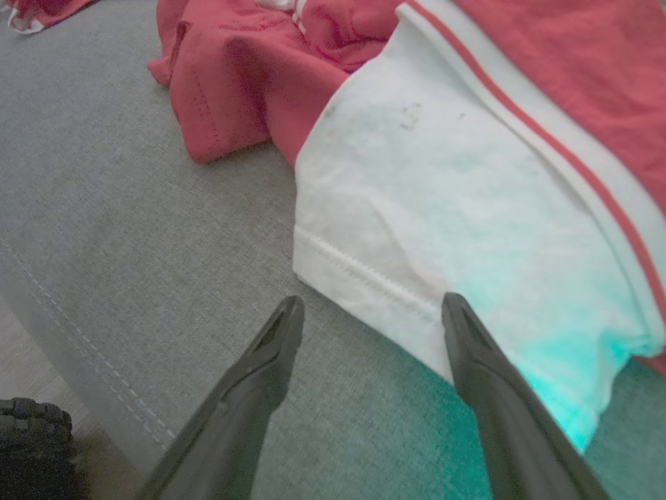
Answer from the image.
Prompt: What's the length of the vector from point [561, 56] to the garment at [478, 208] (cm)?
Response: ~6.7 centimetres

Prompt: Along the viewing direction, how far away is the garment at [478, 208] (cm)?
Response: ~11.1 centimetres

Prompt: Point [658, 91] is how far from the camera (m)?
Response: ~0.106 metres

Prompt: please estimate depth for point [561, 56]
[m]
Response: ~0.120 metres

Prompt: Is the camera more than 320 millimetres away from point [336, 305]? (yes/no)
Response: No

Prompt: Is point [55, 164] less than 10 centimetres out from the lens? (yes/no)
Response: No

